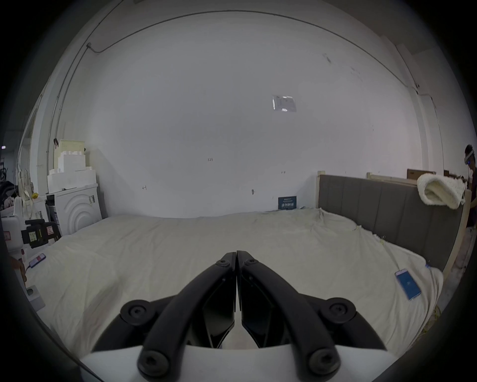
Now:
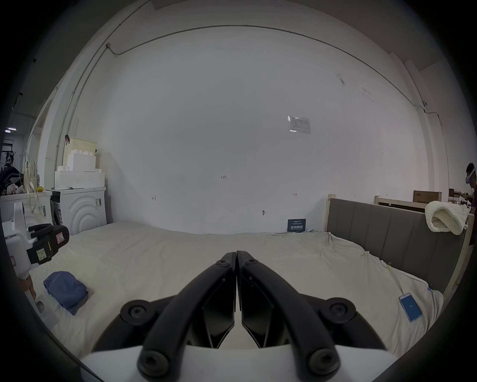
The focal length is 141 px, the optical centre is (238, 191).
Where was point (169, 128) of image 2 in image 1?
[153, 117]
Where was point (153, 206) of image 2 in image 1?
[145, 195]
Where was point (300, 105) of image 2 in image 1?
[285, 83]
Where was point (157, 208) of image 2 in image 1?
[149, 197]
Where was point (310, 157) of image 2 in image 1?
[297, 135]
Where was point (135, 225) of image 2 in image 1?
[129, 217]
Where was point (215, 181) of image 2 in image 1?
[202, 164]
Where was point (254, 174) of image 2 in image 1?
[241, 155]
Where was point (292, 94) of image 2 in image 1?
[275, 73]
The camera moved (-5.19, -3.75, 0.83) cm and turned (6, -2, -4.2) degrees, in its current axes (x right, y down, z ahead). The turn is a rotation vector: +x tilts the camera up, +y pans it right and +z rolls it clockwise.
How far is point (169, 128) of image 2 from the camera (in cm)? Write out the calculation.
Same point in image 1: (153, 117)
Lens distortion: too large to triangulate
Depth by eye ≈ 109.2 cm
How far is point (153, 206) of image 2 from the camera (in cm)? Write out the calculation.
Same point in image 1: (145, 195)
Lens distortion: too large to triangulate
Depth by eye ≈ 112.5 cm
